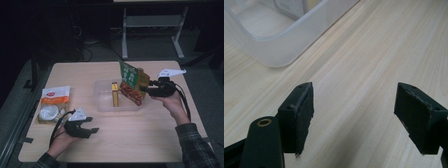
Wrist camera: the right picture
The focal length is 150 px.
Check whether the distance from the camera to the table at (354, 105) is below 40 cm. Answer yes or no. yes
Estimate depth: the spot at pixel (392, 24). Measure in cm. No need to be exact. The depth is 22 cm.
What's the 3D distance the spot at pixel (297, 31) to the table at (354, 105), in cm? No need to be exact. Somewhere around 9 cm.
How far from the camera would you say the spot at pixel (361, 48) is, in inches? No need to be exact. The spot at pixel (361, 48) sits about 8 in away.
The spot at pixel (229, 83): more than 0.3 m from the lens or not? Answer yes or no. no
